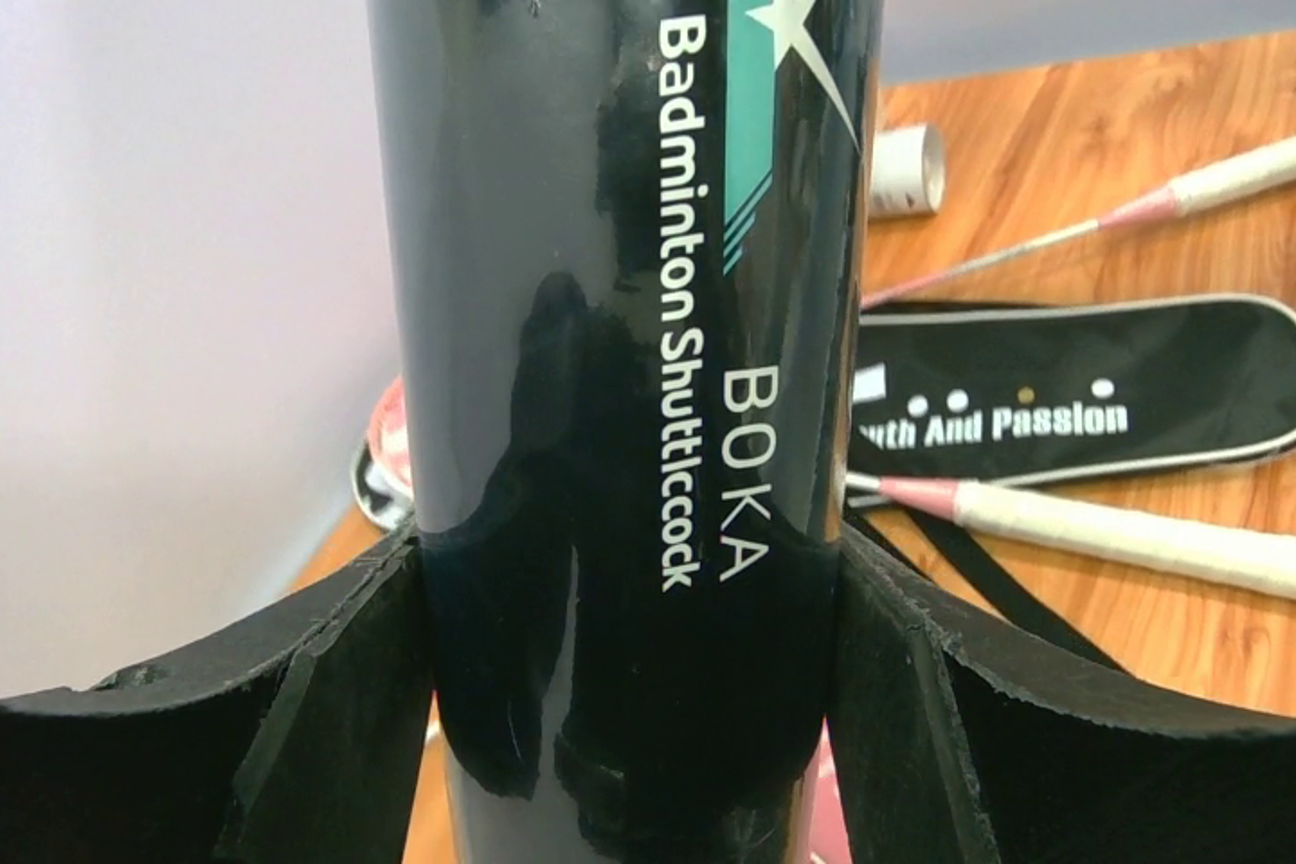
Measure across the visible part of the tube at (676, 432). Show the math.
Real size ~ 6.1 cm
Edge pixels: (409, 432), (846, 432)
Size in the image = 846 - 409 = 437 px
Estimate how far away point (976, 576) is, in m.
0.41
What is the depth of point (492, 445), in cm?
9.9
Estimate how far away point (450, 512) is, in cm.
10.7
